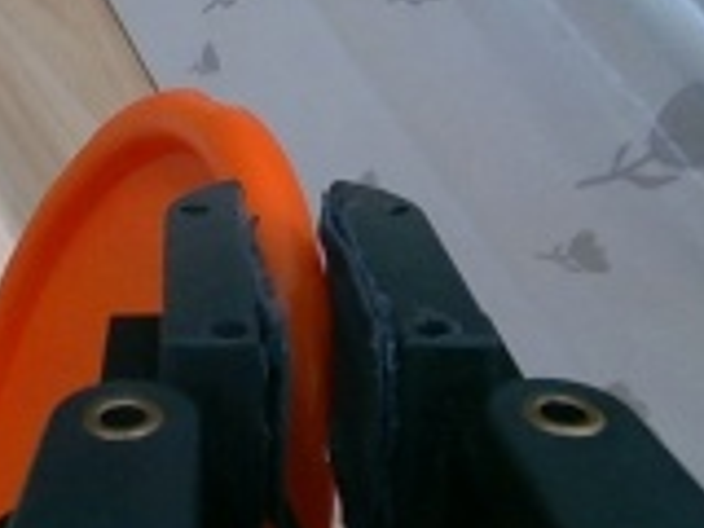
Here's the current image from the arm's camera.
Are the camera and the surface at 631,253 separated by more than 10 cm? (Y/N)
Y.
